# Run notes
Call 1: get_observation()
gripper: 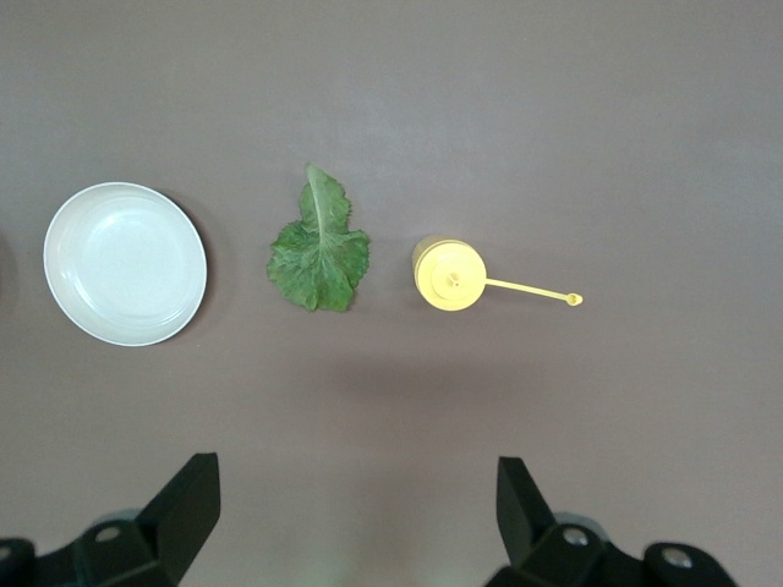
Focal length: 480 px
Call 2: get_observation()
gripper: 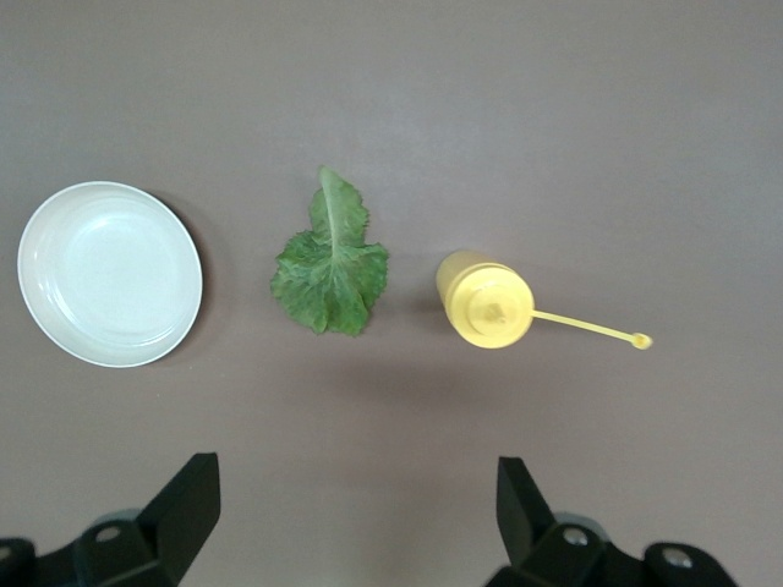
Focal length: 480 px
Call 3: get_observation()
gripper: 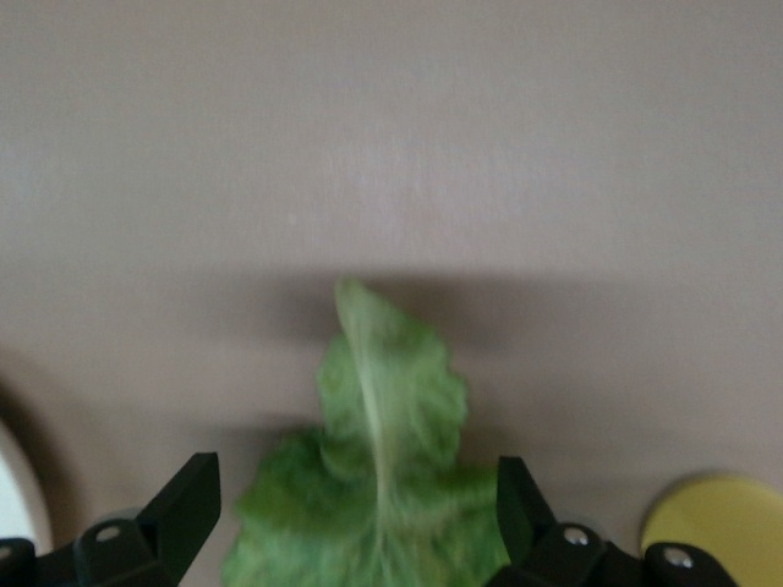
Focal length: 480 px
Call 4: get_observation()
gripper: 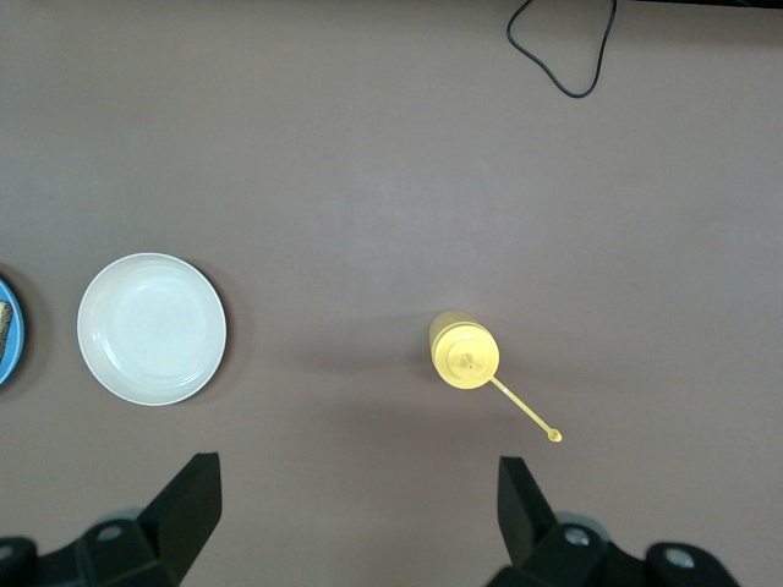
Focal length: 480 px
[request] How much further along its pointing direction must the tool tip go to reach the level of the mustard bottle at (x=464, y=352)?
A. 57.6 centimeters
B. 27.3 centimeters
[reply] B.
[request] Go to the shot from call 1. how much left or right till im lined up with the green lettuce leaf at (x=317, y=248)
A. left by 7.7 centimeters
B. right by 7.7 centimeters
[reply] A.
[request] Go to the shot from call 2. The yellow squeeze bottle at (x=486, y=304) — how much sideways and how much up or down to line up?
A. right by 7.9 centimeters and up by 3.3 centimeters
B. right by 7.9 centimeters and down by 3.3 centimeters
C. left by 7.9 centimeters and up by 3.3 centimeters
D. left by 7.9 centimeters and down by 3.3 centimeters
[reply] A.
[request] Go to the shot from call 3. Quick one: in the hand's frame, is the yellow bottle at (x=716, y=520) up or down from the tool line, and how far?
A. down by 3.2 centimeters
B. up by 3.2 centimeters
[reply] A.
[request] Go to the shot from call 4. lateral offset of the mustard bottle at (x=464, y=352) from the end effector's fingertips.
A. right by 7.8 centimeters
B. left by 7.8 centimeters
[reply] A.
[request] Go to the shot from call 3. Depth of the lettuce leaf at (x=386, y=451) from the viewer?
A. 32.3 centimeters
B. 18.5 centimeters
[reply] B.
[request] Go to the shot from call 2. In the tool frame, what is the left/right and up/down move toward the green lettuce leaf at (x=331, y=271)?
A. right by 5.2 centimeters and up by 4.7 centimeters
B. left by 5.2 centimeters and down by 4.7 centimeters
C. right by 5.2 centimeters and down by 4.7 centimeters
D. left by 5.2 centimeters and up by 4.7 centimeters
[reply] D.
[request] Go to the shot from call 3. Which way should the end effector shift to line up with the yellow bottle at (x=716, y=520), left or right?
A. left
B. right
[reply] B.
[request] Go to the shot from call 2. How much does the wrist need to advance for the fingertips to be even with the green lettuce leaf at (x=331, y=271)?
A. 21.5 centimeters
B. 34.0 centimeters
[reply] B.
